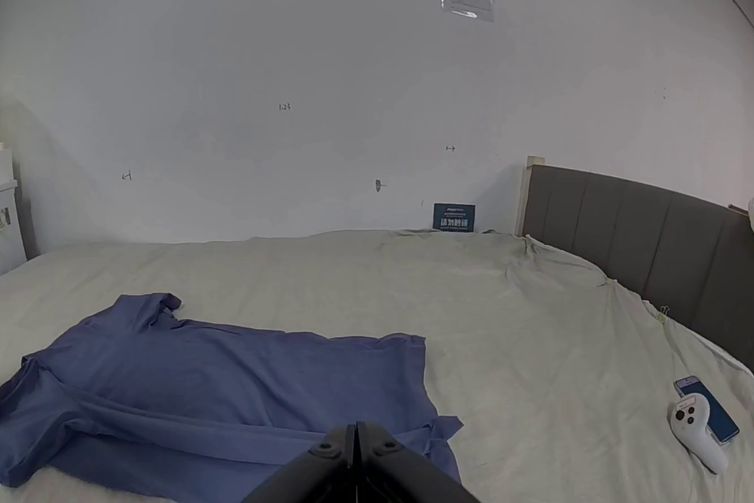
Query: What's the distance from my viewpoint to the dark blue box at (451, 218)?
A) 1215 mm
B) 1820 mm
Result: A
